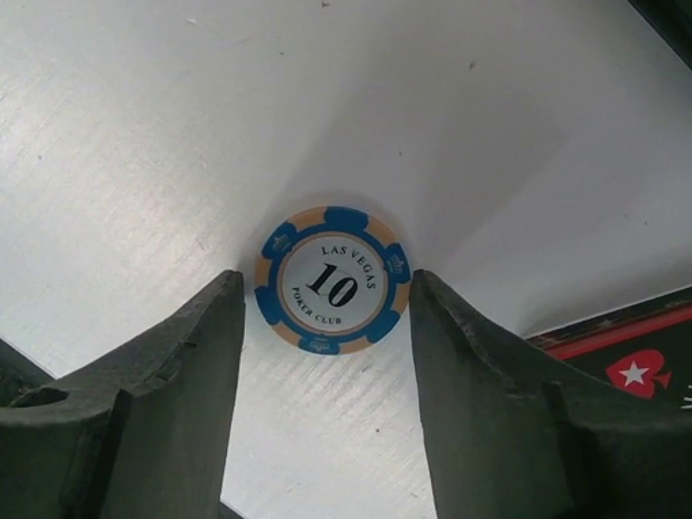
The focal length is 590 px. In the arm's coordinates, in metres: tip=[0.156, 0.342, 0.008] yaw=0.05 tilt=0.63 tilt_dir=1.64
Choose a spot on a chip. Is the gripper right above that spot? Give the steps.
Chip: pixel (335, 273)
Where the gripper would land: (328, 278)
Offset right in the image ~ 0.001 m
Offset up in the image ~ 0.002 m
Image right, in the arm's axes = (cos(yaw), sin(yaw)) = (cos(0.05), sin(0.05)) = (0.999, 0.050)
Image up, in the arm's axes = (-sin(yaw), cos(yaw)) = (-0.050, 0.999)
Move = offset right * image right + offset up * image up = 0.001 * (0.999, 0.050) + 0.002 * (-0.050, 0.999) = (0.001, 0.002) m
Goal = tip + move = (0.156, 0.342) + (0.001, 0.002) = (0.157, 0.344) m
Length of the move = sqrt(0.001**2 + 0.002**2) = 0.002 m
Lined up (within 0.02 m)? 0.002 < 0.02, so yes
